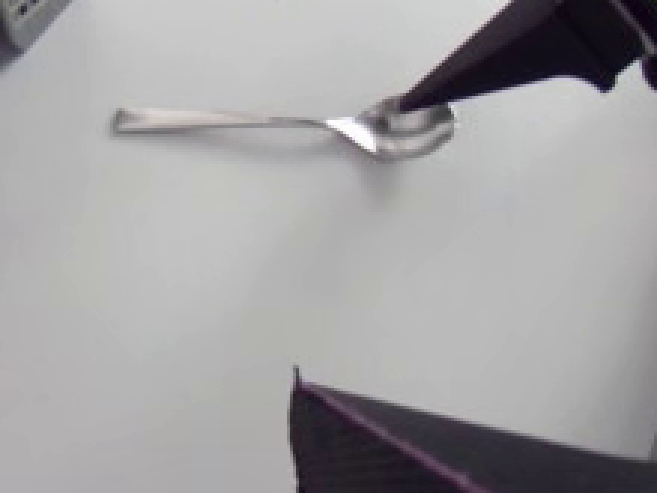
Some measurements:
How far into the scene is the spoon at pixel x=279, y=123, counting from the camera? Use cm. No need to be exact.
26 cm
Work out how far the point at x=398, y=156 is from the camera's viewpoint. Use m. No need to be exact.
0.27 m
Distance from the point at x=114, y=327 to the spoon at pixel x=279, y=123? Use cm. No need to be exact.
10 cm
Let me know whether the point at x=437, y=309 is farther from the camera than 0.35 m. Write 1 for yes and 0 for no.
0
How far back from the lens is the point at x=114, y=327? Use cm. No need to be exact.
22 cm
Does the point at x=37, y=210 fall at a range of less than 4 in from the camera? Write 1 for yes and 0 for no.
0
